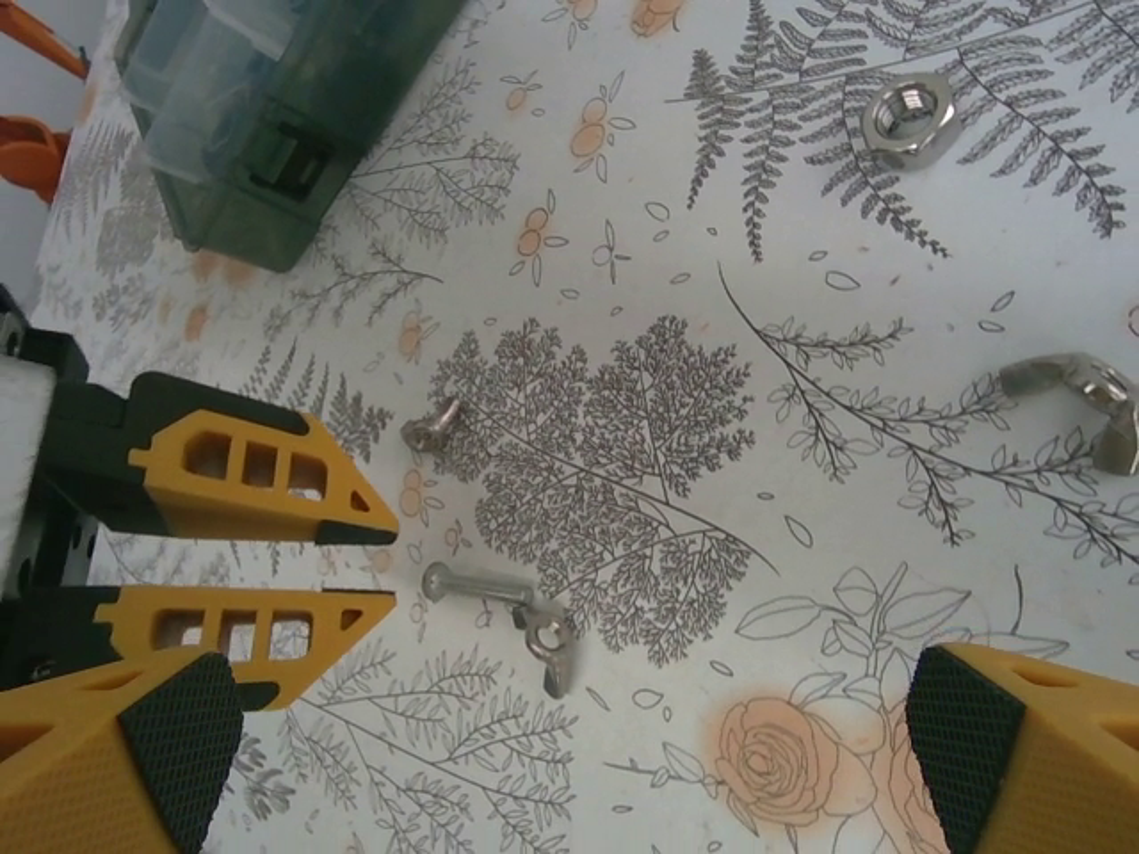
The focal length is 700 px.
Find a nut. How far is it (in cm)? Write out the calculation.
Position in the image: (912, 120)
Edges: (896, 78), (924, 166)
Apparent size = √((924 − 896)² + (166 − 78)²) = 92 px
True size ≈ 2.1 cm
Depth = focal length × true size / apparent size = 700 × 2.1 / 92 = 16.0 cm
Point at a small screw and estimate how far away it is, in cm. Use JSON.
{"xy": [424, 435], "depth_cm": 23.5}
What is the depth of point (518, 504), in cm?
21.3
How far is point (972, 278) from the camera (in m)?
0.147
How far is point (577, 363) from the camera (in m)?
0.209
